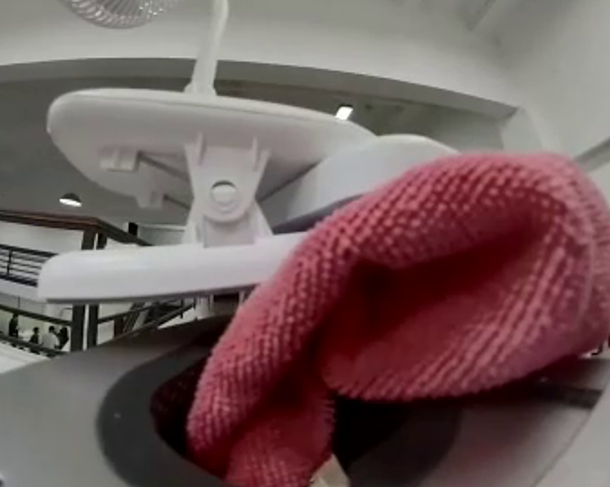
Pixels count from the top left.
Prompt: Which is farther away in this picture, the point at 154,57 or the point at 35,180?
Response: It would be the point at 35,180.

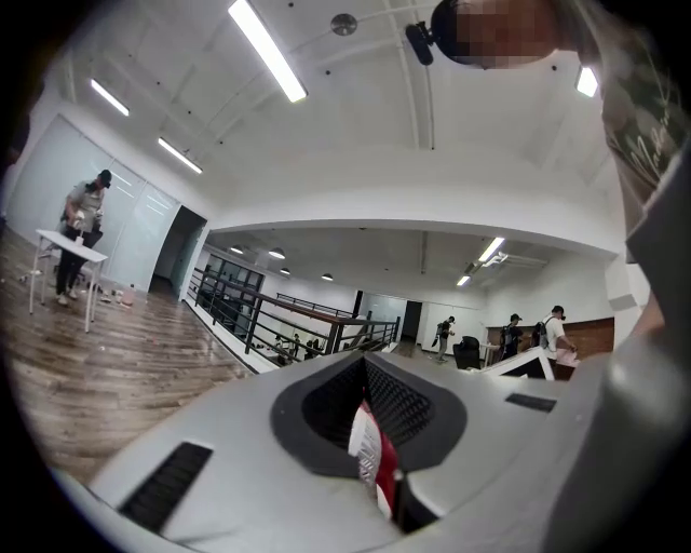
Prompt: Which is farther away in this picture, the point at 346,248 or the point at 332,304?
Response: It would be the point at 332,304.

